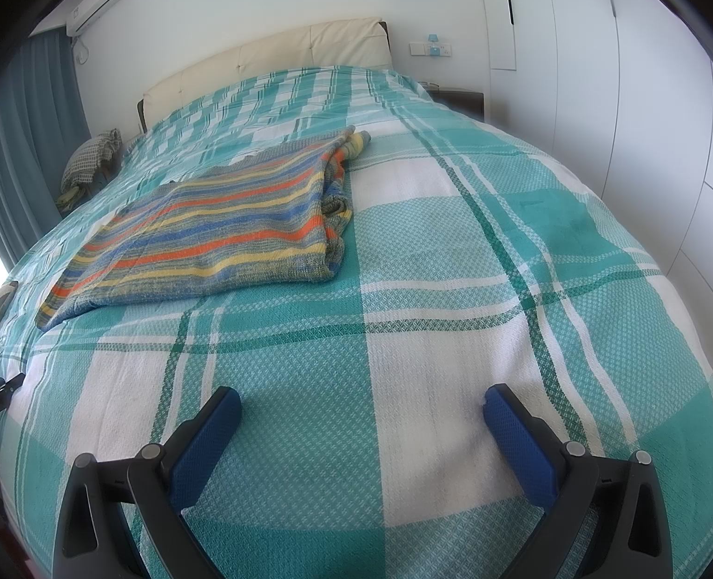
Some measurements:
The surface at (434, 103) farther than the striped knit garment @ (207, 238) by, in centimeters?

32.4 centimeters.

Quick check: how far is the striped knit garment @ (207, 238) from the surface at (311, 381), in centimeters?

14.9 centimeters.

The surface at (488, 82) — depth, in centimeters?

134.0 centimeters.

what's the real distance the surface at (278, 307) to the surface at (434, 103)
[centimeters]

60.2 centimeters.

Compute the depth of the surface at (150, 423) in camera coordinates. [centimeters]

8.9 centimeters.

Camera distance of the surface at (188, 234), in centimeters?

19.8 centimeters.

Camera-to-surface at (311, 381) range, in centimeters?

9.8 centimeters.

